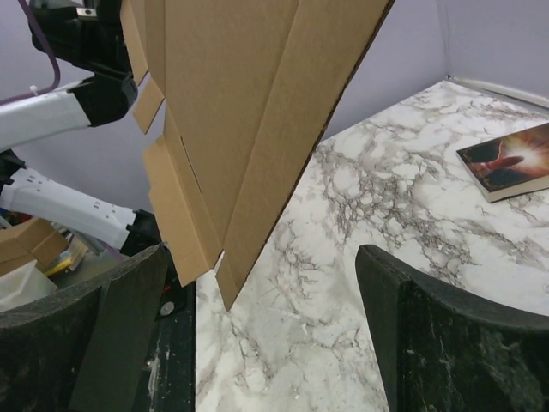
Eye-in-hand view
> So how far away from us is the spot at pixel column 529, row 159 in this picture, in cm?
That's 51.3 cm.
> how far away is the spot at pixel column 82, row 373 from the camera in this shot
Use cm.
The camera is 8.1 cm from the spot at pixel column 82, row 373.
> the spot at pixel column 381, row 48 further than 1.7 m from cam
no
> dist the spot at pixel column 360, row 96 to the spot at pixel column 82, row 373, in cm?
Roughly 89.0 cm.
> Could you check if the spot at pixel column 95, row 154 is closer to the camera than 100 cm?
yes
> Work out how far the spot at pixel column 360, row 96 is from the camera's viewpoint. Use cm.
86.6 cm or so.
